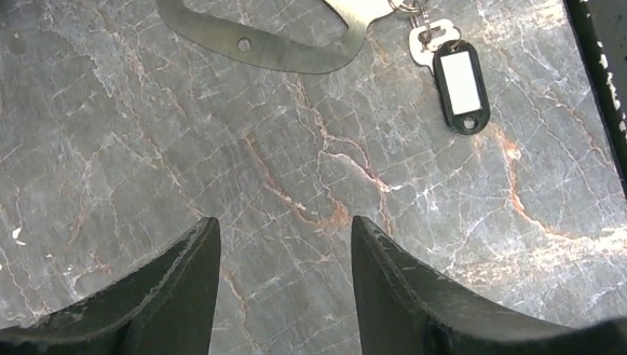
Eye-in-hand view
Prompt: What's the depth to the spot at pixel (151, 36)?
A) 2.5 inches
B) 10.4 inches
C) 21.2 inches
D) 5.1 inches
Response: B) 10.4 inches

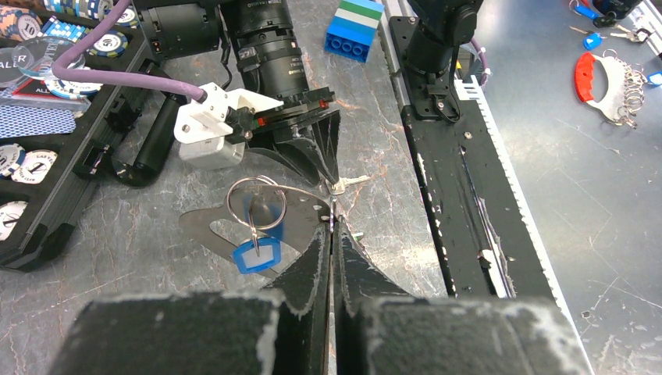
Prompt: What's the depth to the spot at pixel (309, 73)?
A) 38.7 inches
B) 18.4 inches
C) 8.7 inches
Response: B) 18.4 inches

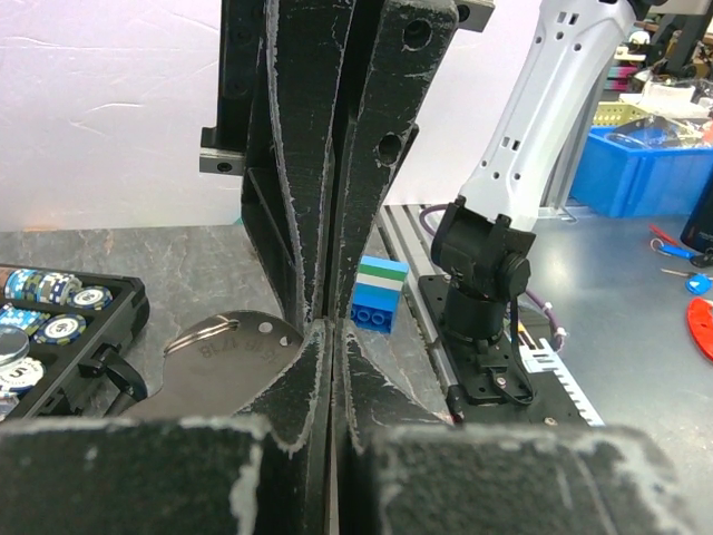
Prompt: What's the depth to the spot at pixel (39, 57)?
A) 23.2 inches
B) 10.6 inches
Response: A) 23.2 inches

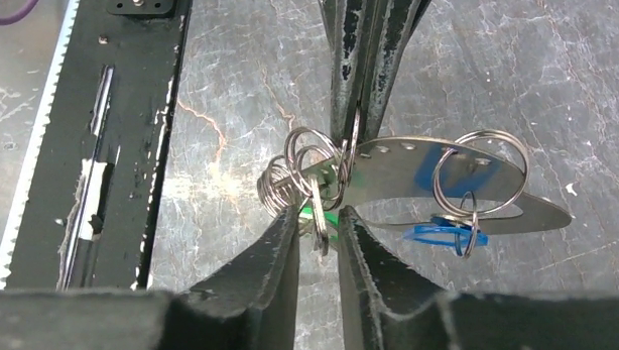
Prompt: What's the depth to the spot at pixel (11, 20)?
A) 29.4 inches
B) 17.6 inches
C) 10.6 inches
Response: B) 17.6 inches

